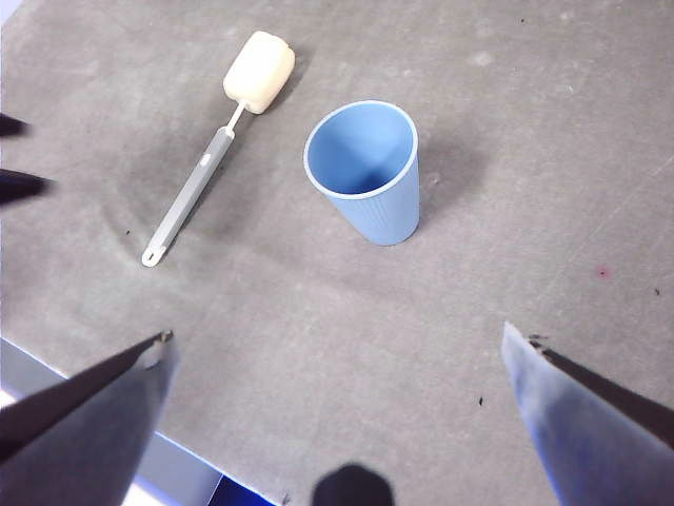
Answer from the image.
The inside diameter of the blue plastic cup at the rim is 8 cm.
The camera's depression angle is 61 degrees.
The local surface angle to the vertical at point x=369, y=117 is 6 degrees.
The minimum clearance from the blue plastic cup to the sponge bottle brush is 15 cm.
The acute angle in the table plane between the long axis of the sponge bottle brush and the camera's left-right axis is 52 degrees.
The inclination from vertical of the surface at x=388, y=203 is 8 degrees.
